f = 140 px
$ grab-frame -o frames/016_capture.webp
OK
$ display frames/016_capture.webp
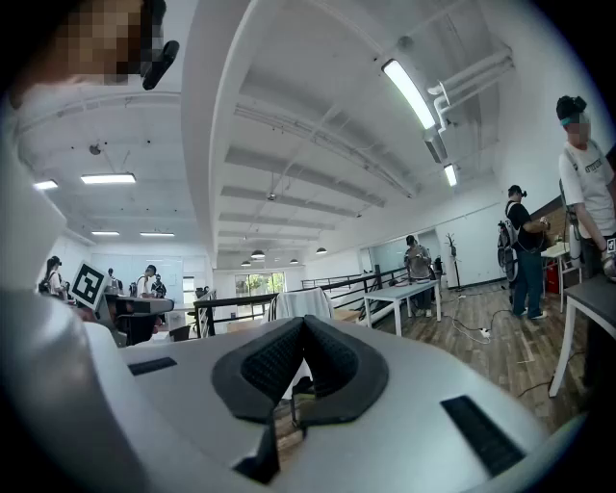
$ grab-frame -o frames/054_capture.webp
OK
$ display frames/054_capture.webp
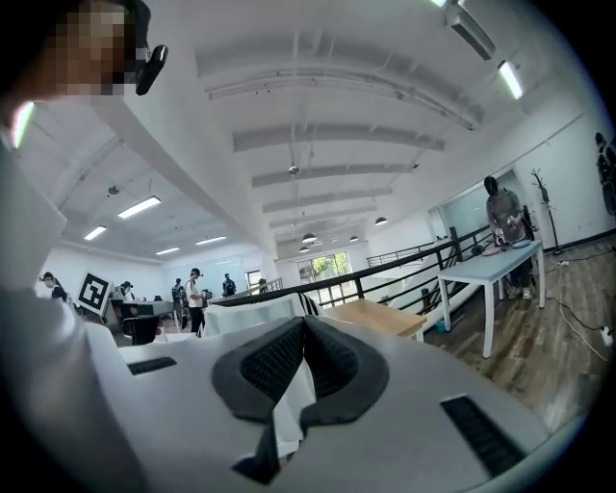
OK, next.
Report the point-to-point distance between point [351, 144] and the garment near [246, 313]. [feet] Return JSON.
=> {"answer_ft": 12.8}
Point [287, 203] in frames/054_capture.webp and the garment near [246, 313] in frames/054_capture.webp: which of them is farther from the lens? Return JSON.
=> {"answer": "point [287, 203] in frames/054_capture.webp"}
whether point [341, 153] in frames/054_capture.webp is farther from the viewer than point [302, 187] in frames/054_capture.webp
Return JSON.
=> {"answer": false}
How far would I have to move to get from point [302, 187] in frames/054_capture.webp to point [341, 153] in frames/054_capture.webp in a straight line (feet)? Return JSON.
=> {"answer_ft": 5.4}
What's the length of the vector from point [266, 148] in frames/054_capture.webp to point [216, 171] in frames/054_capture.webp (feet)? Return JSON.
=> {"answer_ft": 4.9}
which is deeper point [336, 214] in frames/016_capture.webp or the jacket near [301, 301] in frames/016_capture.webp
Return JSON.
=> {"answer": "point [336, 214] in frames/016_capture.webp"}
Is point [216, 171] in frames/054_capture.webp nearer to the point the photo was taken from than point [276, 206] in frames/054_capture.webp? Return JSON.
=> {"answer": true}
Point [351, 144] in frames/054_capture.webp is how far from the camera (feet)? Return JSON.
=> {"answer_ft": 9.9}
